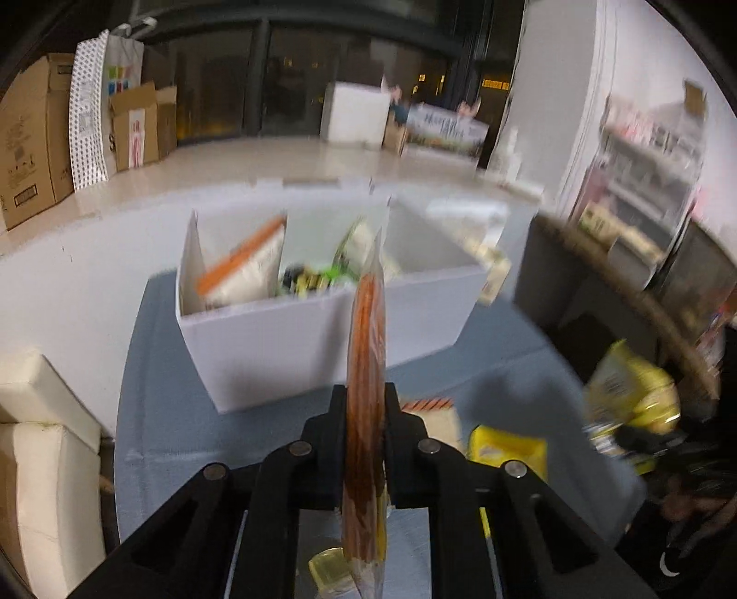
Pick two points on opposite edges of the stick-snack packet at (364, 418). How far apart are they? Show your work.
True size ≈ 1.4 cm
Opposite edges: (345, 418), (384, 418)
Apparent size = 384 - 345 = 39 px
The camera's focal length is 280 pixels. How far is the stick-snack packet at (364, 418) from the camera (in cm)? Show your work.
Distance from the camera = focal length · true size / apparent size = 280 · 1.4 / 39 = 10.1 cm
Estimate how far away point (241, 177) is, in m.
0.365
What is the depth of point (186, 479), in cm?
17.9
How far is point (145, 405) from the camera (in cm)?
21.6
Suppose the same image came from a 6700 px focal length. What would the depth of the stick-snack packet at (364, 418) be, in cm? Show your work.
Distance from the camera = focal length · true size / apparent size = 6700 · 1.4 / 39 = 240.5 cm
